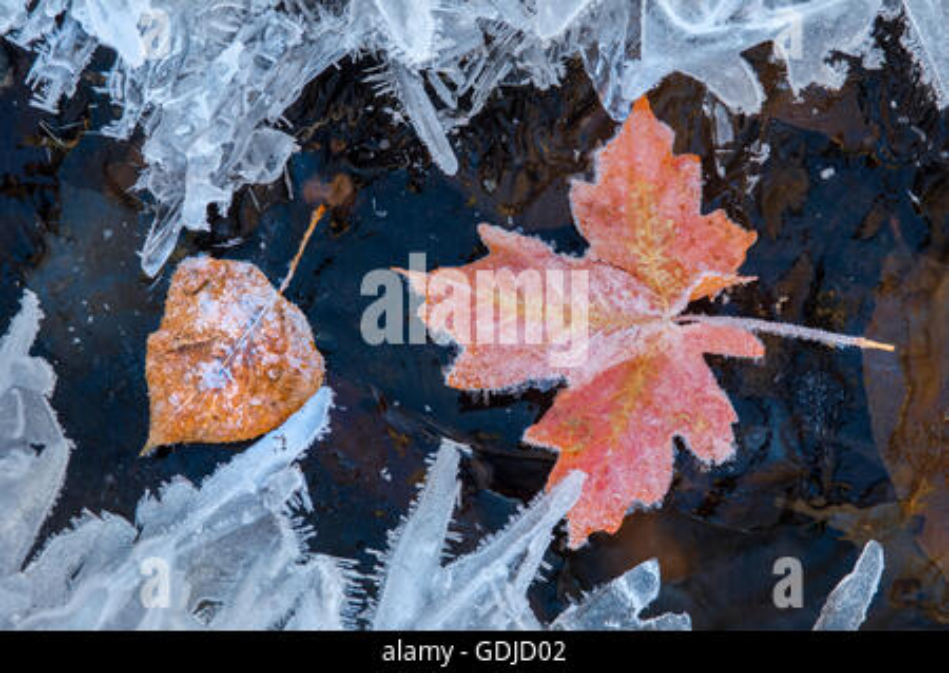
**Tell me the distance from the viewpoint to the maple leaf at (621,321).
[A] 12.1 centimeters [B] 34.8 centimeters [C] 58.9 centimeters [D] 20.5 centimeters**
[D] 20.5 centimeters

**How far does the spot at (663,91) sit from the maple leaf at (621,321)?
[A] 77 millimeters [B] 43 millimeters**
[B] 43 millimeters

